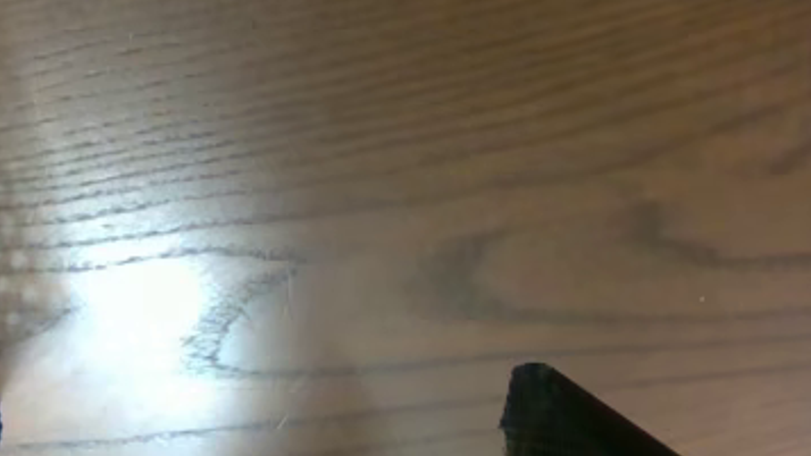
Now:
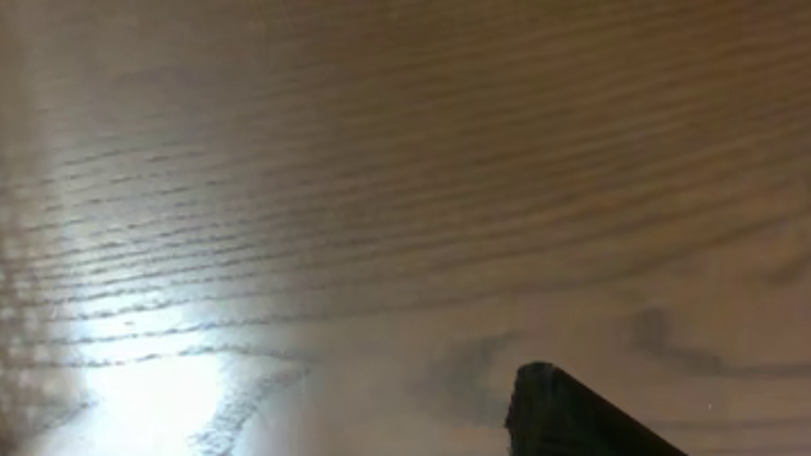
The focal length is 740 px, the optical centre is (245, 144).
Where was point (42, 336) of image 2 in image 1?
[18, 241]
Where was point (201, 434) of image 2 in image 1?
[186, 337]
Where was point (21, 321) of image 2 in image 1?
out of view
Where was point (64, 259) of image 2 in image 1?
[38, 161]
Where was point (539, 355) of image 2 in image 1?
[531, 250]
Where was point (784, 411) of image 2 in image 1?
[776, 302]
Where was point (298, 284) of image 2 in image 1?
[282, 182]
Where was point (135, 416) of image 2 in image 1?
[118, 320]
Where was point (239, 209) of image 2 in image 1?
[219, 104]
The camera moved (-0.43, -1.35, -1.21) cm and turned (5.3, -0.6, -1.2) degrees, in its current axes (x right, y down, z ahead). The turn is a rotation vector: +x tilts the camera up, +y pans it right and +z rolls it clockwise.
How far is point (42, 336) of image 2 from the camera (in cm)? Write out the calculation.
Same point in image 1: (18, 241)
Lens distortion: small
Corrected for the turn = (18, 241) rotated by (-5.3, 0.6, 1.2) degrees = (20, 306)
Parallax in y = 306 − 336 = -30 px
Pixels from centre = 306 − 144 = 162 px
Depth = (focal length × move down − pixels from centre × move ahead) / parallax = (740 × (-1.35) − 162 × (-1.21)) / (-30) = (-999 − (-196.02)) / (-30) = -802.98 / (-30) = 26.8 cm
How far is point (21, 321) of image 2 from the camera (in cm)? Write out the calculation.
Same point in image 1: out of view, so can't triangulate
Depth by eye ≈ 26.8 cm
